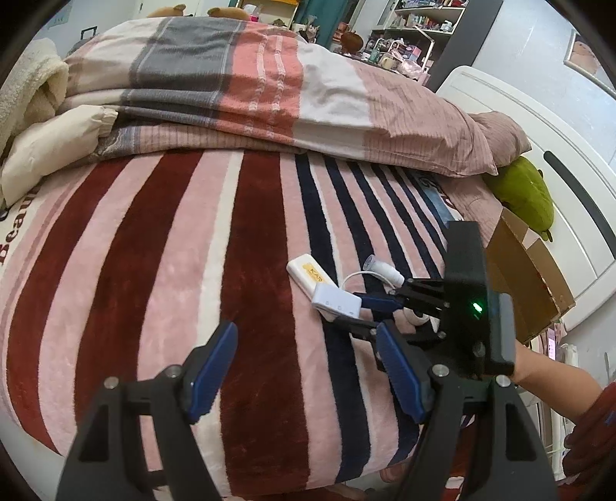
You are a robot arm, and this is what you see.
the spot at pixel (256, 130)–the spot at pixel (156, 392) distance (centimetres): 44.2
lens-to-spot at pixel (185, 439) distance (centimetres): 4.6
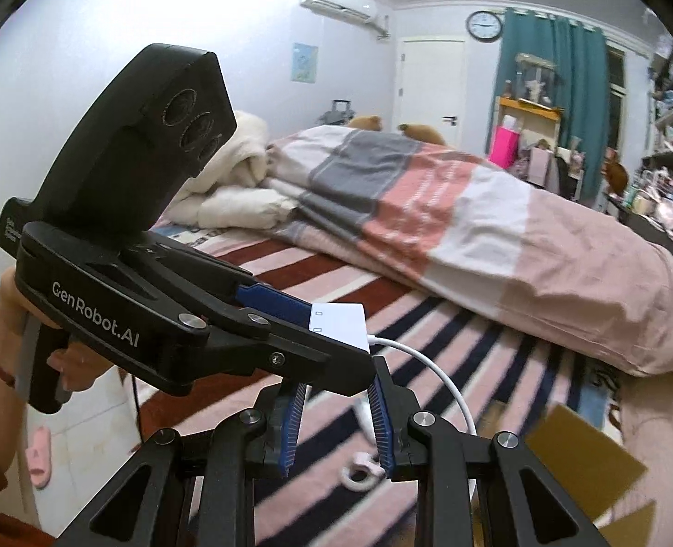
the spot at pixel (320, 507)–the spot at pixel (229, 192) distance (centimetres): 73.0
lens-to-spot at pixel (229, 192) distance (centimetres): 71.3
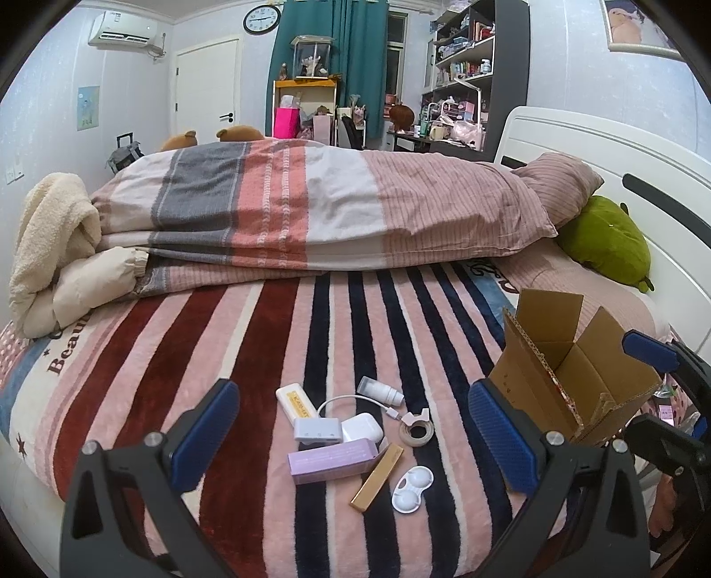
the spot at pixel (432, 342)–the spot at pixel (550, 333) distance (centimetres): 20.0
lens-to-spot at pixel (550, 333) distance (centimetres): 29.4
